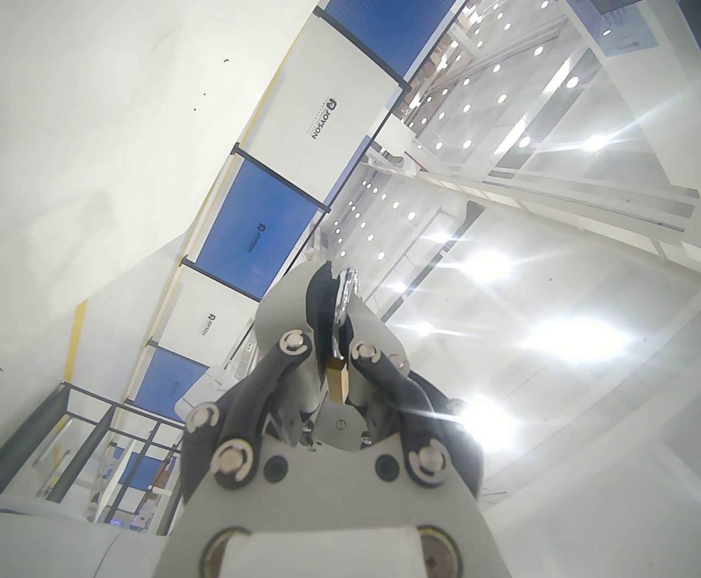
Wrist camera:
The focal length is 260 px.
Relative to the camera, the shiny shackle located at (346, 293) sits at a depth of 11.7 cm.
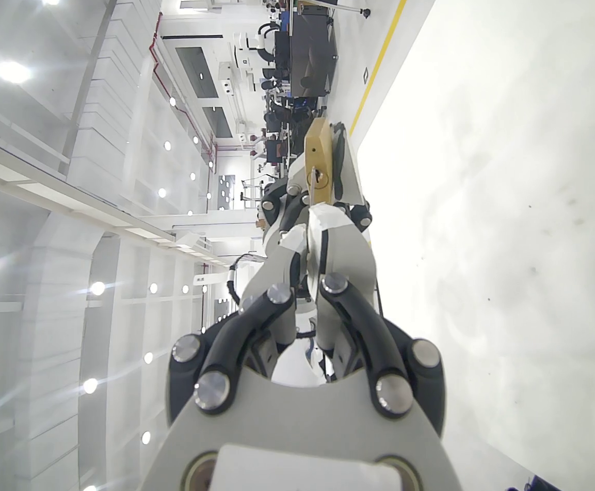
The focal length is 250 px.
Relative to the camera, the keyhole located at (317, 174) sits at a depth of 13.3 cm.
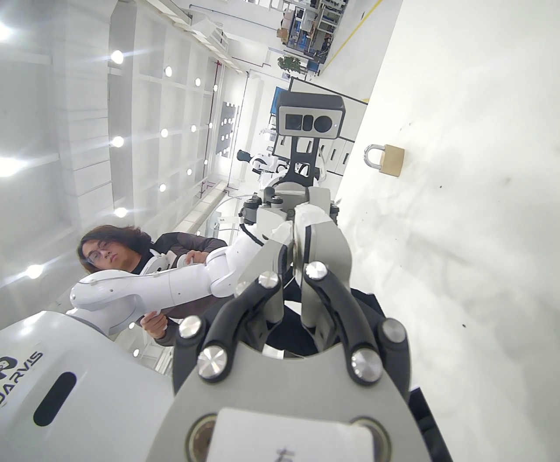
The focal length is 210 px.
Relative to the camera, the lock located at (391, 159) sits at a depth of 32.4 cm.
